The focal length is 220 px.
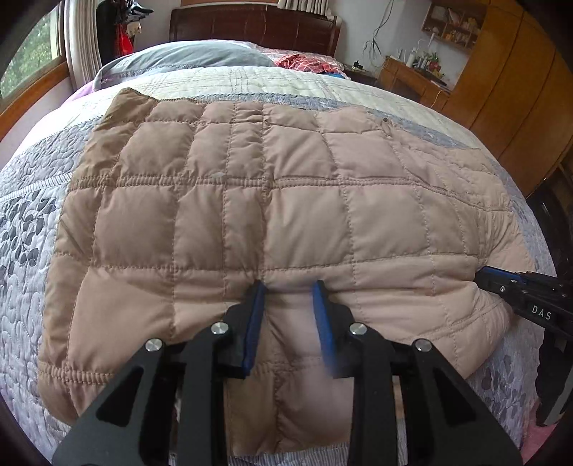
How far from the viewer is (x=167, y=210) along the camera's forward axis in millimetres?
108

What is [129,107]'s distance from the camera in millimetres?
129

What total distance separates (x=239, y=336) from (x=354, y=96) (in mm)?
433

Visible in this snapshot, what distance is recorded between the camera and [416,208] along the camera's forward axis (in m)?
0.129

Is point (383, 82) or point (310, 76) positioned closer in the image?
point (310, 76)

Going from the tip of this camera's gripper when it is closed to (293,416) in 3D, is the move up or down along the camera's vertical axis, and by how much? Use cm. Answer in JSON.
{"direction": "down", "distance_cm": 5.5}

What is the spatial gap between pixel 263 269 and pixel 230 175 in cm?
5.9

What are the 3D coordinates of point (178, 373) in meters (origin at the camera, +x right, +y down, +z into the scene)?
(-0.041, 0.051, 0.062)

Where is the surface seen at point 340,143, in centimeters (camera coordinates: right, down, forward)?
(4.0, -7.0, 15.3)

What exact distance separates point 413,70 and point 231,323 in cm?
270.7

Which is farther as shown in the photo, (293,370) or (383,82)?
(383,82)

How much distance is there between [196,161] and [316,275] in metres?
0.099

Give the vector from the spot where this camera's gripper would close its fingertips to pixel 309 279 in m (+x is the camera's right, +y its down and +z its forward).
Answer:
(0.011, -0.012, -0.016)

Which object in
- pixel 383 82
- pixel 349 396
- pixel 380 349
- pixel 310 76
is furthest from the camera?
pixel 383 82

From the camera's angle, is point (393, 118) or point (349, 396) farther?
point (393, 118)

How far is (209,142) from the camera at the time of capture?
5.27 inches

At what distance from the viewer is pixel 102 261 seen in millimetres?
90

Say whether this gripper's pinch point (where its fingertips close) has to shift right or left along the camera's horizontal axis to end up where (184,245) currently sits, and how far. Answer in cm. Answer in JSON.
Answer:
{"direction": "left", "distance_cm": 5.4}

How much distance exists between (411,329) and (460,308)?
0.157ft

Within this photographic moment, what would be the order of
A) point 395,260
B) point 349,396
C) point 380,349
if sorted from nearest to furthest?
point 380,349 < point 349,396 < point 395,260

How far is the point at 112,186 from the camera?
0.102m

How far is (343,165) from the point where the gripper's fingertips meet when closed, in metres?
0.092

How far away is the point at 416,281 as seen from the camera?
4.61 inches

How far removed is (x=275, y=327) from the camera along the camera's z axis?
105 mm

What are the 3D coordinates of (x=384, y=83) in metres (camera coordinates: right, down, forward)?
(1.162, -1.845, 1.999)

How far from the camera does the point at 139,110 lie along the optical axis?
13.4cm

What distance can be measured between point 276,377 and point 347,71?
253.8 cm
